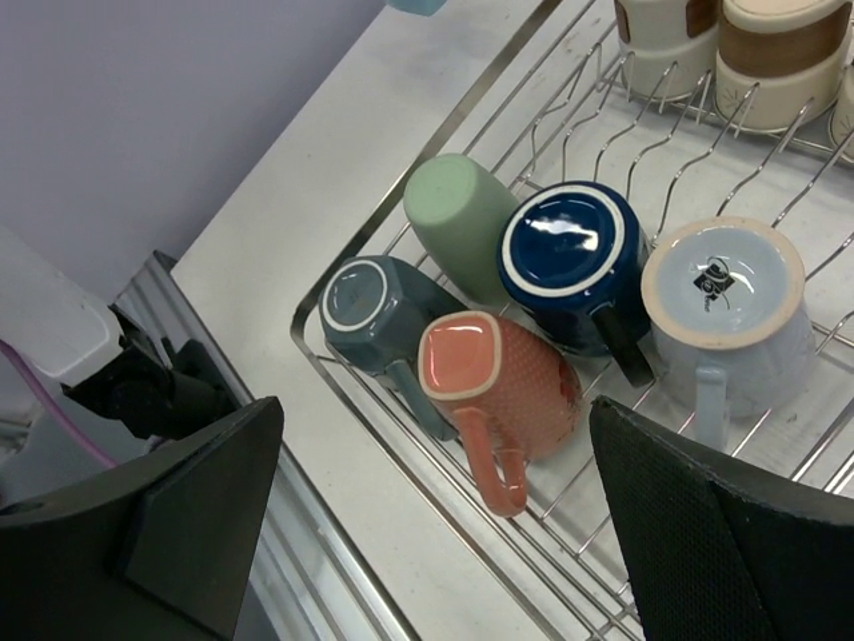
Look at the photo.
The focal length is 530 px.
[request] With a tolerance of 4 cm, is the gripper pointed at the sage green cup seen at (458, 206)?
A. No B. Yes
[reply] A.
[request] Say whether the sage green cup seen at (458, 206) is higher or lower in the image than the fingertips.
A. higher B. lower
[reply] A.
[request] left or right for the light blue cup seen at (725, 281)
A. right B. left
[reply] A.
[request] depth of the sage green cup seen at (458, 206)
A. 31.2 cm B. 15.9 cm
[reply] A.
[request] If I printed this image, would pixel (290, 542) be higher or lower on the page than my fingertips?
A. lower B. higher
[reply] A.
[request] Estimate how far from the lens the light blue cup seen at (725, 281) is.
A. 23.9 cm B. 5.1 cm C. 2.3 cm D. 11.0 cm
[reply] A.
